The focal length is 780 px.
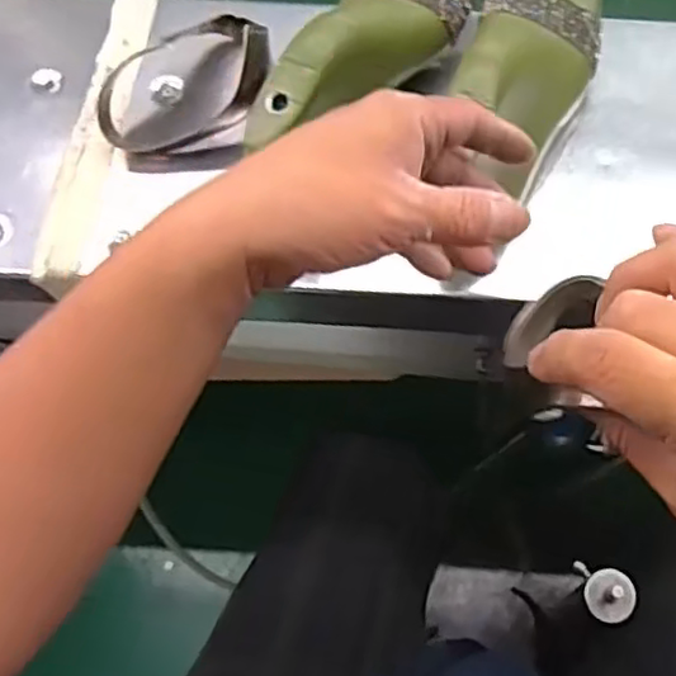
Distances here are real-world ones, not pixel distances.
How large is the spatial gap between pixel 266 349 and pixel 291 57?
53.6 cm

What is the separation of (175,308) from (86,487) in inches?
3.23

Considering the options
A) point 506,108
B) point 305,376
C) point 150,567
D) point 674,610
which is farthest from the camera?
point 150,567

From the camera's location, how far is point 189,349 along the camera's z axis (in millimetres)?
333

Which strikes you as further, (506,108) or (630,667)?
(630,667)

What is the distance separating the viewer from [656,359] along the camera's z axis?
0.237 m

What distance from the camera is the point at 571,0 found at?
510 millimetres

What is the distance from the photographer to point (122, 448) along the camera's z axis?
1.120 ft

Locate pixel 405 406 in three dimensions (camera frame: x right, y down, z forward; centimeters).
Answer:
(9.0, 8.6, 100.3)

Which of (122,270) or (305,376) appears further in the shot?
(305,376)

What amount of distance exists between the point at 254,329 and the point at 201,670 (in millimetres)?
417

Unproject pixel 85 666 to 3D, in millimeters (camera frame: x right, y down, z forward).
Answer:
(-349, 470, 1249)

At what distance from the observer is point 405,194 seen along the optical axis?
12.05 inches

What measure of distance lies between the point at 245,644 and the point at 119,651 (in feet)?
2.365

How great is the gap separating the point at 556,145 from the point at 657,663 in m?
0.394

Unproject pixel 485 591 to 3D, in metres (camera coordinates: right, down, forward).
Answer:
(0.214, 0.359, 1.116)

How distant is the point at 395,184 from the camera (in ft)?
1.007

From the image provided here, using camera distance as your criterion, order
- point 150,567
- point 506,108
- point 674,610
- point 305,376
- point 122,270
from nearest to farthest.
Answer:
point 122,270 < point 506,108 < point 674,610 < point 305,376 < point 150,567

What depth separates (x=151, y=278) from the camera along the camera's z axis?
309 mm

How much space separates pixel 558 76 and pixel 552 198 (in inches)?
3.30

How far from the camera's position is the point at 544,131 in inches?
19.50

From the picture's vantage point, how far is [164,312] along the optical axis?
31.6 centimetres

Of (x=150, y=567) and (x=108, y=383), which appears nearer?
(x=108, y=383)
